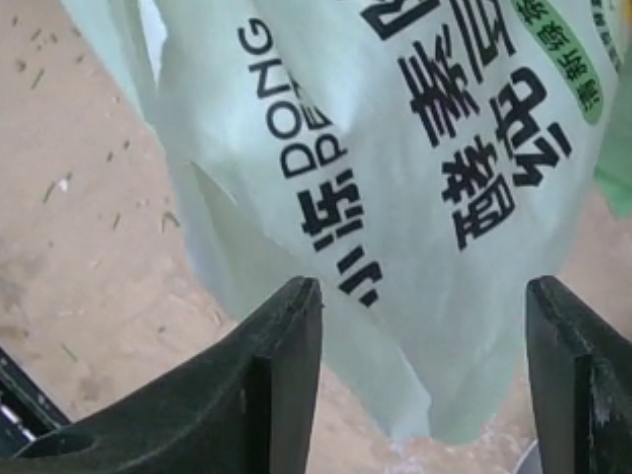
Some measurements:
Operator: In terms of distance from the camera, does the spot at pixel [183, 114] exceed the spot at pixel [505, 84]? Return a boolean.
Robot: False
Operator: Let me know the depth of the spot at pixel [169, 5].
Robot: 15.1 cm
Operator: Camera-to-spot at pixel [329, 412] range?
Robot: 39.6 cm
